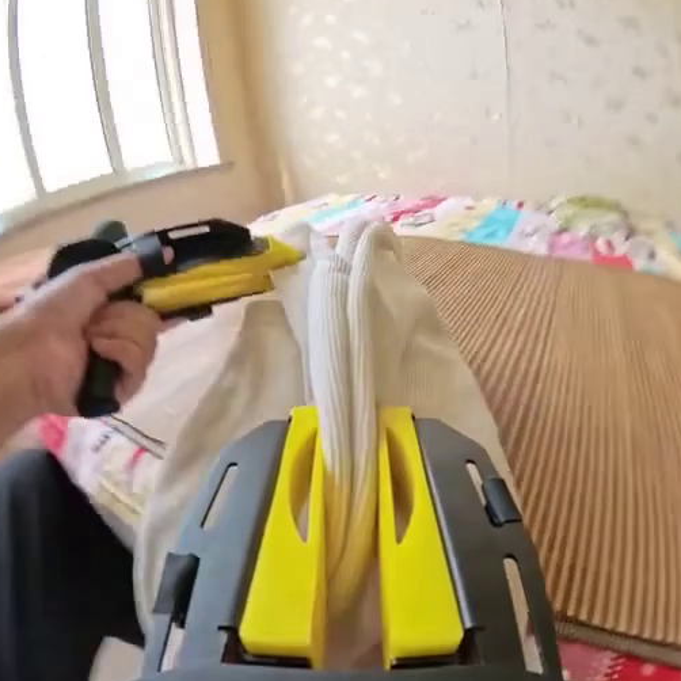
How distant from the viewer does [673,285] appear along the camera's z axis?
58.0 centimetres

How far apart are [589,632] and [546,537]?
0.068 meters

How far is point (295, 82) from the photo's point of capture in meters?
1.688

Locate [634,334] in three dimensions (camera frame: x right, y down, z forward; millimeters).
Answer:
(401, -27, 434)

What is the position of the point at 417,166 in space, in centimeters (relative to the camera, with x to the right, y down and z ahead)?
(32.1, -76.3, 157.0)

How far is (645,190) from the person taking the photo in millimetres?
1071

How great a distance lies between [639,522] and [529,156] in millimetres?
1471

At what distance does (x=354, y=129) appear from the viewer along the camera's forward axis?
1653mm

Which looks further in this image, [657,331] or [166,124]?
[166,124]

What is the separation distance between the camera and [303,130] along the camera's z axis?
1.795m

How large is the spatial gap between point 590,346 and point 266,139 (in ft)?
6.539

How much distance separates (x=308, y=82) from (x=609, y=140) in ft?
4.359

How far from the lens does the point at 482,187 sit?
1.453 meters

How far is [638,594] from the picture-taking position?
0.146 m

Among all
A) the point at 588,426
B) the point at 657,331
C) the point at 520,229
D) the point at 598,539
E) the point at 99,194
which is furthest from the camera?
the point at 99,194

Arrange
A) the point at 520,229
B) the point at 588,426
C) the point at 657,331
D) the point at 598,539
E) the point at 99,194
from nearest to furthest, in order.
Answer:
1. the point at 598,539
2. the point at 588,426
3. the point at 657,331
4. the point at 520,229
5. the point at 99,194

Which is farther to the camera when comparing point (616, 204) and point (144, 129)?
point (144, 129)

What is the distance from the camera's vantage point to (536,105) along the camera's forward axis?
118.7cm

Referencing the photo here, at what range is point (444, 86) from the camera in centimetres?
135.4

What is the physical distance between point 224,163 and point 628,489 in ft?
6.625

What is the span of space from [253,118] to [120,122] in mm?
682

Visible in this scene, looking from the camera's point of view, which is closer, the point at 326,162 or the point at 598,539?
the point at 598,539

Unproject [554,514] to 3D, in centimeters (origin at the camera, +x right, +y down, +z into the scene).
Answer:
(14.5, 11.1, 21.2)
